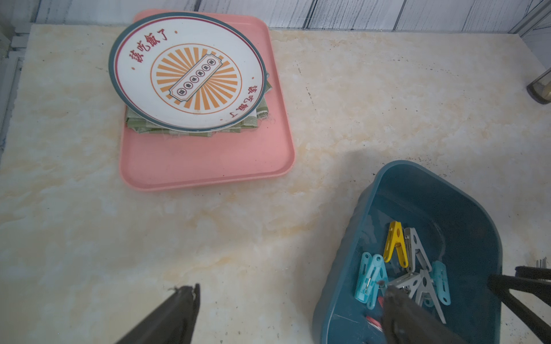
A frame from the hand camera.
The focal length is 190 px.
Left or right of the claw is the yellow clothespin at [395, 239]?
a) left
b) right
b)
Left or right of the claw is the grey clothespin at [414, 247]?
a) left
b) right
b)
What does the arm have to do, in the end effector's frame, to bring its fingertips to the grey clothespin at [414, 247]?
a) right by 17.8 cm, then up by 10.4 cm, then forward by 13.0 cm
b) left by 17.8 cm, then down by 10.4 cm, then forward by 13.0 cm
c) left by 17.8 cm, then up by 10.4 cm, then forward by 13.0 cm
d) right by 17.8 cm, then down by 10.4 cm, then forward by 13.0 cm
d)
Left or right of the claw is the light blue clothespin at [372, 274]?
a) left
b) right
b)
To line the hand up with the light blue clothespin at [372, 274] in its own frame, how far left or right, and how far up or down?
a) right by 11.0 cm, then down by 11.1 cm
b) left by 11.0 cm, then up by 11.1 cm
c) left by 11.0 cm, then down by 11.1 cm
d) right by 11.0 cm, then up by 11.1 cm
a)
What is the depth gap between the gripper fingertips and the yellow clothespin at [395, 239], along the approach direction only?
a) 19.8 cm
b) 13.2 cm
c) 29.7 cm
b)
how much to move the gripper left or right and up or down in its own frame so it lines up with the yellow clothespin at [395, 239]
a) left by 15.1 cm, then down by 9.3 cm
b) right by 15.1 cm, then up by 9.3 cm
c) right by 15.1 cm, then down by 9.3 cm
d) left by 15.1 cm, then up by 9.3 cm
c)
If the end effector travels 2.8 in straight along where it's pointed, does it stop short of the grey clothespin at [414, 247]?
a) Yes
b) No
a)
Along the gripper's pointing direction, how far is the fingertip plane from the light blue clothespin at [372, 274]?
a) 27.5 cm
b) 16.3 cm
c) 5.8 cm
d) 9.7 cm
d)
